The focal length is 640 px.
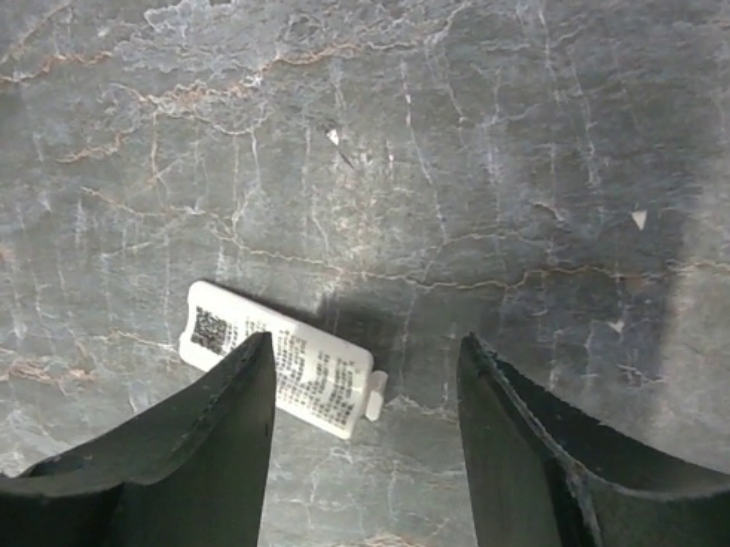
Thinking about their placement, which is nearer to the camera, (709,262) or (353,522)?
(709,262)

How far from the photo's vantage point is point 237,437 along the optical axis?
104 mm

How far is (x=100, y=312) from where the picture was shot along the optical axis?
0.188m

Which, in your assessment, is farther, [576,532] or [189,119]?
[189,119]

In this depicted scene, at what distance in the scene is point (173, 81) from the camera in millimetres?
168

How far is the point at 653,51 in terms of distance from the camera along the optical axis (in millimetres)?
130

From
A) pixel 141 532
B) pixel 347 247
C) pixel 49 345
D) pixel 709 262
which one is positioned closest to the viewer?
pixel 141 532

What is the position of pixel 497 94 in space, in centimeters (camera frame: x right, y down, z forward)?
(2.9, -4.0, 14.2)

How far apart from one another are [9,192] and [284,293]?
0.094m

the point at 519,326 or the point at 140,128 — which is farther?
the point at 140,128

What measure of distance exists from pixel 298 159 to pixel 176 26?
4.8 centimetres

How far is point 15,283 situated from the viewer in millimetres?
197

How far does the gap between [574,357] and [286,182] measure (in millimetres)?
81

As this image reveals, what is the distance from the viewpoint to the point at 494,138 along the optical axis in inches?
5.64

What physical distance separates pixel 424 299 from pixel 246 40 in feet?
0.254

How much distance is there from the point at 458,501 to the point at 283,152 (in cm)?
9.8

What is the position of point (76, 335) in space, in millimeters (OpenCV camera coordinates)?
(-86, 18, 192)

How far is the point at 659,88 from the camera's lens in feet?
0.429

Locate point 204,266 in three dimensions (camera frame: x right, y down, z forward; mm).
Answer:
(-43, -2, 174)

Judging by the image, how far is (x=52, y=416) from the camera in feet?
0.658

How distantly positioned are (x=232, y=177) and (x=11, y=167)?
0.245 feet

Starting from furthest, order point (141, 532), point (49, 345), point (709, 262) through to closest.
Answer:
point (49, 345)
point (709, 262)
point (141, 532)

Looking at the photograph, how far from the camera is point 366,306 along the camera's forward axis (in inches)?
6.29
